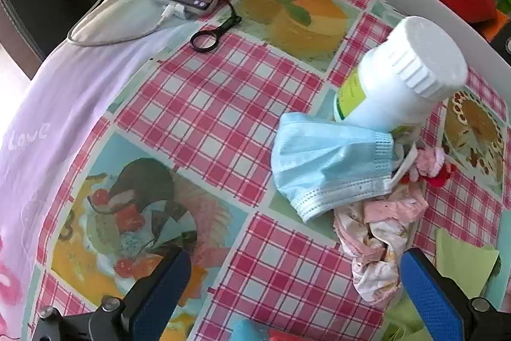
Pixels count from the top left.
If you slide a card upward over the picture from the bottom, which of the mask or the bottle at pixel (401, 78) disappears later? the bottle
Rejecting the object shown lower in the frame, which of the mask or the bottle at pixel (401, 78) would be chosen? the bottle
